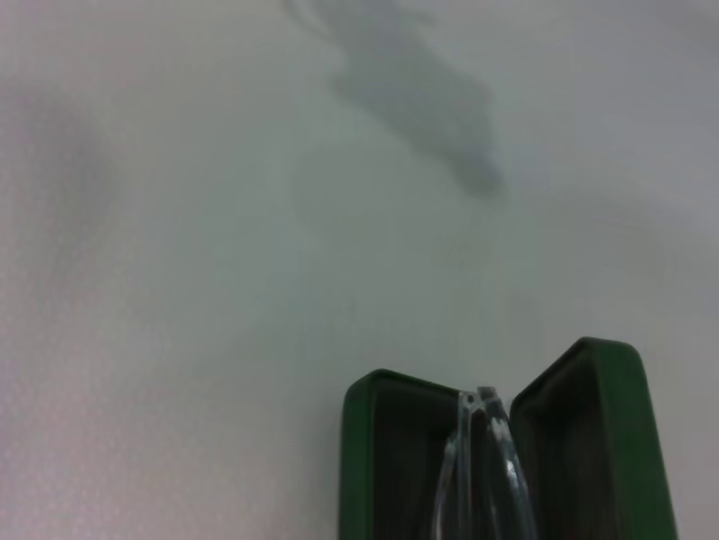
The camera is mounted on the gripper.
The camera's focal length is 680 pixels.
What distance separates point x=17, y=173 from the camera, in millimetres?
Maybe 220mm.
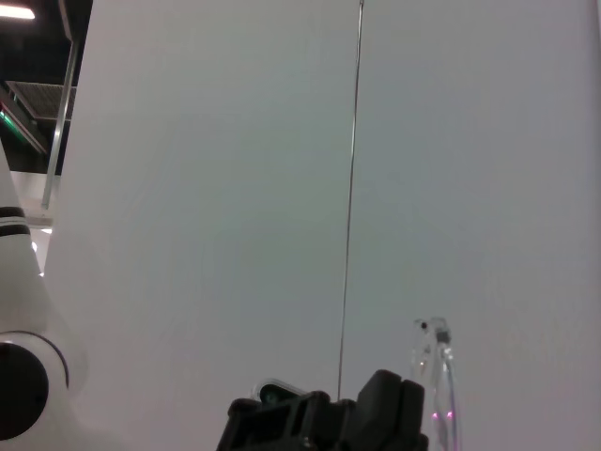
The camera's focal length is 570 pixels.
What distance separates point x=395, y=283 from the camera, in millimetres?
Maybe 723mm.
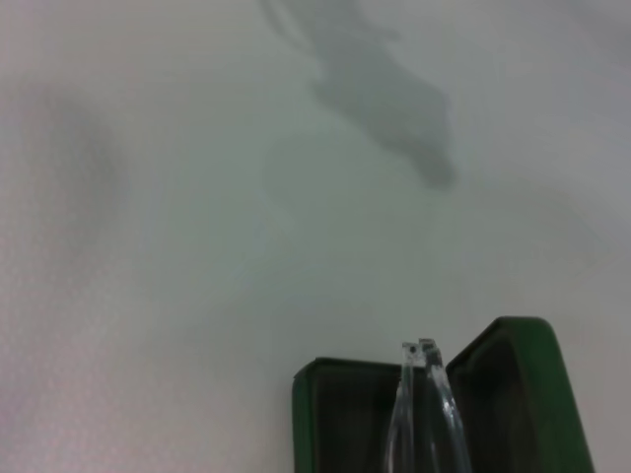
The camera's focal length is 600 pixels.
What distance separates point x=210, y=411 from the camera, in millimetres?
Maybe 213mm.
